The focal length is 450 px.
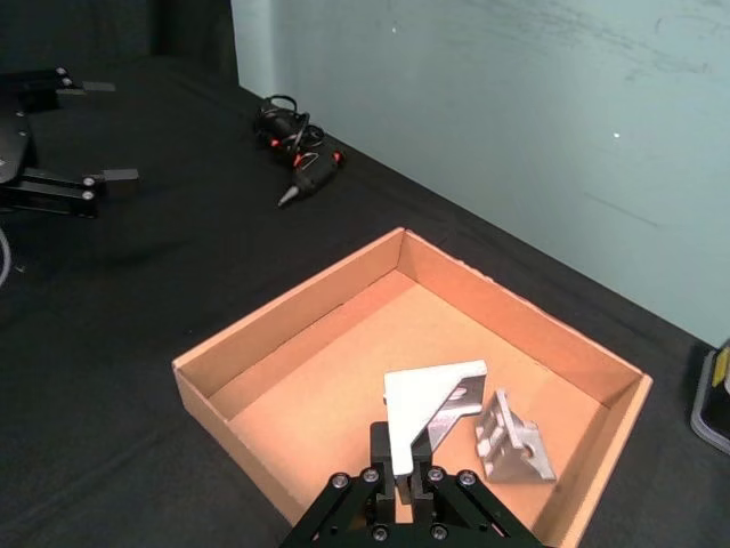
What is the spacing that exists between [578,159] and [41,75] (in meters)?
0.621

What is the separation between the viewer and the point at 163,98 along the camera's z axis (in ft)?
1.910

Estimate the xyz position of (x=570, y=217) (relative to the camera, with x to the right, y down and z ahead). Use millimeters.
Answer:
(315, -88, 681)

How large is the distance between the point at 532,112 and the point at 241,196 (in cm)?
45.6

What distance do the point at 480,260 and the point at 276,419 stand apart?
235mm

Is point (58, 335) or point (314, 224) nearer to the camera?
point (58, 335)

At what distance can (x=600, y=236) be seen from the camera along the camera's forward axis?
66.2 cm

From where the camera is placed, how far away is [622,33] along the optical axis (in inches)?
21.22

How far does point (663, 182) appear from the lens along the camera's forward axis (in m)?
0.574

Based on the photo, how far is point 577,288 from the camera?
396 mm

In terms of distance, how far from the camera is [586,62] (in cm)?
57.8

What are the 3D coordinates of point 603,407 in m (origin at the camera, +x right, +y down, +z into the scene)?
(0.162, 0.089, 0.302)

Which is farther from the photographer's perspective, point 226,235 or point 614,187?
point 614,187

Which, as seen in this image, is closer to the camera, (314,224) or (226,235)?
(226,235)

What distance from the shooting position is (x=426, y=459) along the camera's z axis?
14.2cm

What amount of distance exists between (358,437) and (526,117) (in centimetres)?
57.3

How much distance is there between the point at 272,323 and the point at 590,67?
1.796 ft

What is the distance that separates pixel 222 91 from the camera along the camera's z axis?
620mm

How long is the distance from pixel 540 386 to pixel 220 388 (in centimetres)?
21.1

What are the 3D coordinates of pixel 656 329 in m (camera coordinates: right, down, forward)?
(0.242, 0.045, 0.369)

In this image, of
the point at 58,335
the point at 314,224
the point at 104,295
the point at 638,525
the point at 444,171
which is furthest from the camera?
the point at 444,171

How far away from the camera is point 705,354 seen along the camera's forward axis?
35.5 cm

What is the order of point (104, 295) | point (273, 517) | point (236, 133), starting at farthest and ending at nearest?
point (236, 133), point (104, 295), point (273, 517)
